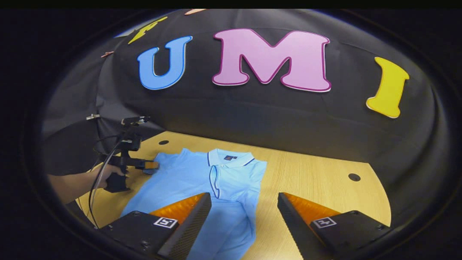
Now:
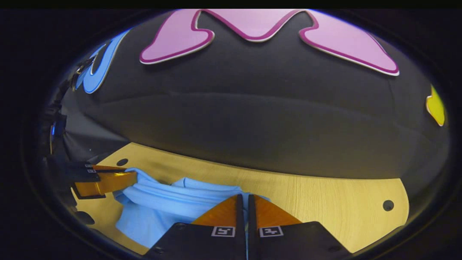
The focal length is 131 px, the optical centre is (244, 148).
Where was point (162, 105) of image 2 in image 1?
[211, 106]
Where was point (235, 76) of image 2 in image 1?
[253, 98]
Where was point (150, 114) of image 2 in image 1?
[199, 110]
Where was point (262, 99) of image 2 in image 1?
[263, 108]
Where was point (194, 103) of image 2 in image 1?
[232, 107]
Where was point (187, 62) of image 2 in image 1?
[232, 88]
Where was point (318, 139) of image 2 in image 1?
[291, 127]
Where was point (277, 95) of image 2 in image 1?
[269, 106]
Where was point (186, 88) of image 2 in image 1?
[229, 100]
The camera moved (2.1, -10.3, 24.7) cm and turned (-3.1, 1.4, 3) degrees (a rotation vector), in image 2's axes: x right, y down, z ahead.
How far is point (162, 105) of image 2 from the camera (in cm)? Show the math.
In image 1: (211, 106)
Lens distortion: too large to triangulate
Estimated depth ~ 21.3 cm
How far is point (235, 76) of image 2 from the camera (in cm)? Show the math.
In image 1: (253, 98)
Lens distortion: too large to triangulate
Estimated depth ~ 15.0 cm
